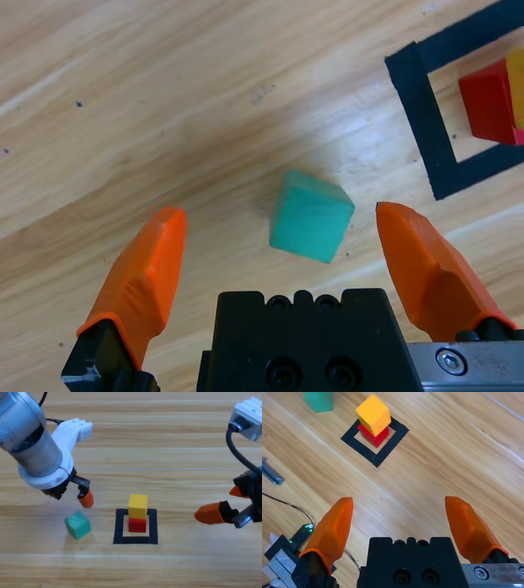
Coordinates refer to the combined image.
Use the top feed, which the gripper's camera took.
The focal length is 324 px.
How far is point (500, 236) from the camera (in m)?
0.229
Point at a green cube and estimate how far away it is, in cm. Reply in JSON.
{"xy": [310, 216], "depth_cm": 18.7}
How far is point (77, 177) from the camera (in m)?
0.229
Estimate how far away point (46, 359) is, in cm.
28.2
